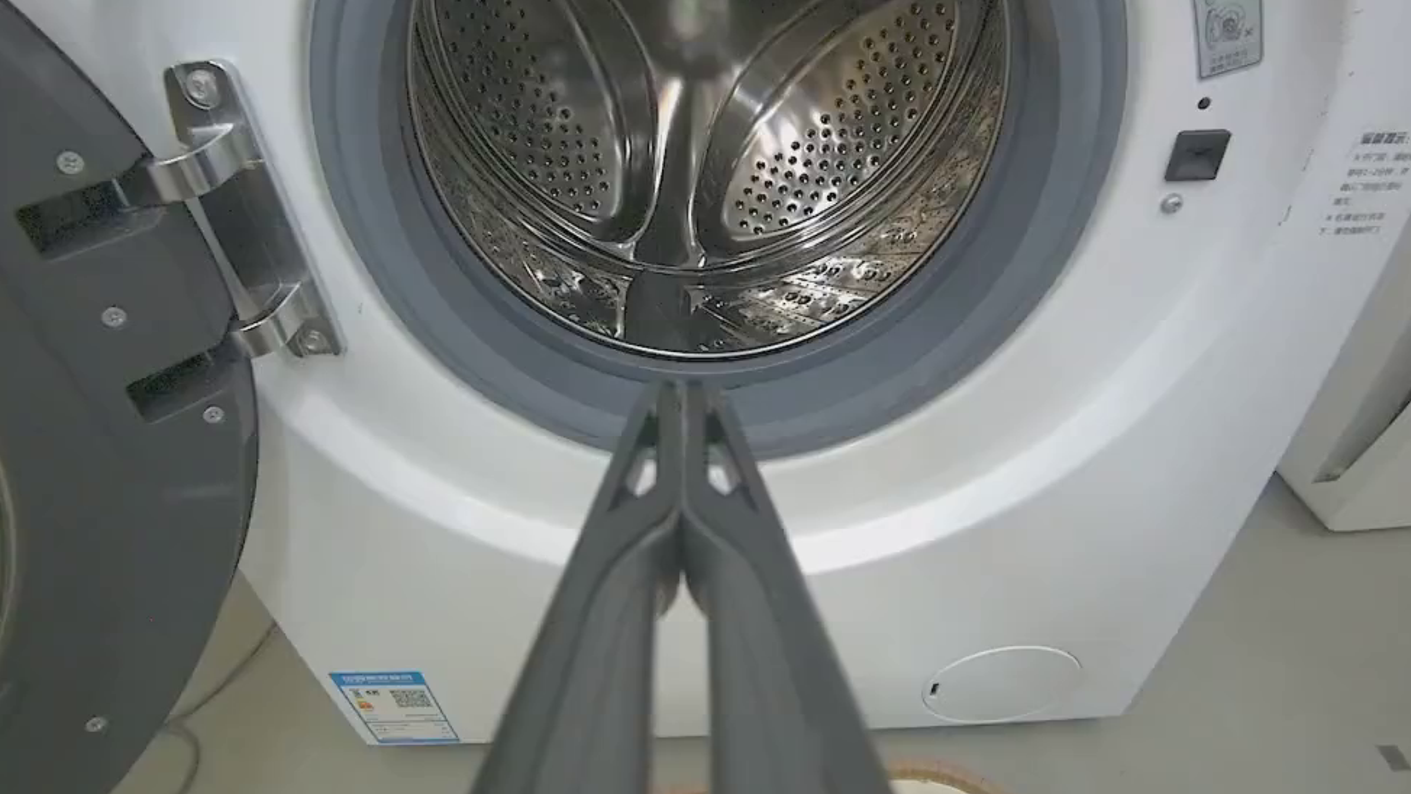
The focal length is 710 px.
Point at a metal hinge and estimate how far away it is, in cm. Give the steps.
Position in the image: (216, 177)
Edge pixels: (169, 70), (279, 349)
Apparent size = sqrt((279 - 169)**2 + (349 - 70)**2) = 300 px
Real size ~ 12.2 cm
Distance = focal length * real size / apparent size = 710 * 12.2 / 300 = 28.9 cm
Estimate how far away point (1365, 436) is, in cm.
66.8
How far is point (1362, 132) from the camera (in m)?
0.276
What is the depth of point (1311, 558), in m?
0.692
